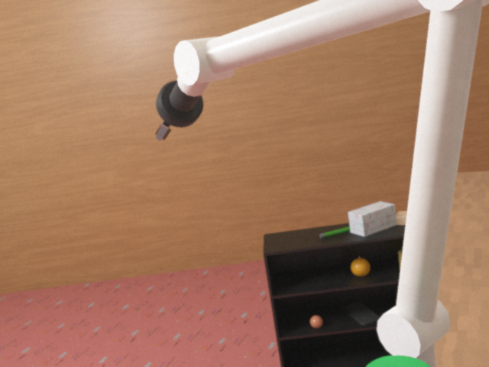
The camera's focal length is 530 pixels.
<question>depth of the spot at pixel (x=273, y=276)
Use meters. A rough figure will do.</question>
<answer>1.9</answer>
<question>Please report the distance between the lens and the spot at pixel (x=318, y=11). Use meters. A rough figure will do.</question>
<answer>0.6</answer>
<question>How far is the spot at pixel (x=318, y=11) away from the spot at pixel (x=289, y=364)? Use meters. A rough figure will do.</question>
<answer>1.5</answer>
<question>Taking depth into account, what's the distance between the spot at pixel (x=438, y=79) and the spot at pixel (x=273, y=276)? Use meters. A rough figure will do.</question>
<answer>1.4</answer>
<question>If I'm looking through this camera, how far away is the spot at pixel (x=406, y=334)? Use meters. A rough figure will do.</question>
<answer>0.6</answer>
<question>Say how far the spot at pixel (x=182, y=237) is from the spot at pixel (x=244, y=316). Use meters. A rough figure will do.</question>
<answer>1.0</answer>
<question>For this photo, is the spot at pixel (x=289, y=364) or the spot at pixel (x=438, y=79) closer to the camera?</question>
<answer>spot at pixel (x=438, y=79)</answer>
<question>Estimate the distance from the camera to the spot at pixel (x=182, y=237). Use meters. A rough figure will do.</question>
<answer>3.7</answer>
